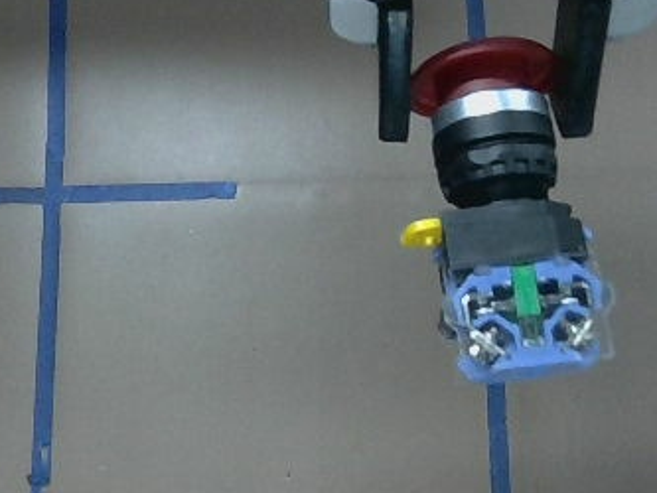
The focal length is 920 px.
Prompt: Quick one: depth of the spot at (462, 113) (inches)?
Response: It's roughly 9.3 in from the lens.

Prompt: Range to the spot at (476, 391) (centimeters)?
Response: Estimated at 47.6 cm.

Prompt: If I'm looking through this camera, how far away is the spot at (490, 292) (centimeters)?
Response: Somewhere near 22.5 cm.

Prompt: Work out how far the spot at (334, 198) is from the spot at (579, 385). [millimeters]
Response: roughly 163 mm

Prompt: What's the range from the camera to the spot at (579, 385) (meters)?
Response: The depth is 0.475 m.

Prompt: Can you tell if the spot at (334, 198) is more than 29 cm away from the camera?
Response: Yes.

